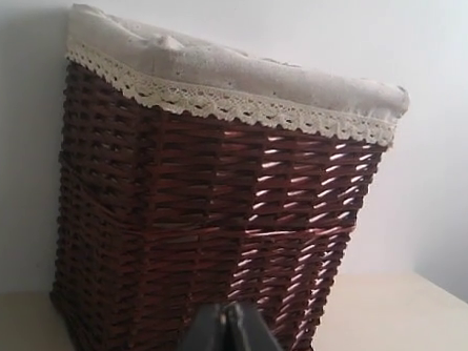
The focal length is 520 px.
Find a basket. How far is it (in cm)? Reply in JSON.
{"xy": [189, 210], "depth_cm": 44.3}
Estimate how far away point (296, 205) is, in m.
0.506
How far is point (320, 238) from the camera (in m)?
0.546
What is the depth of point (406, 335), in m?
0.808
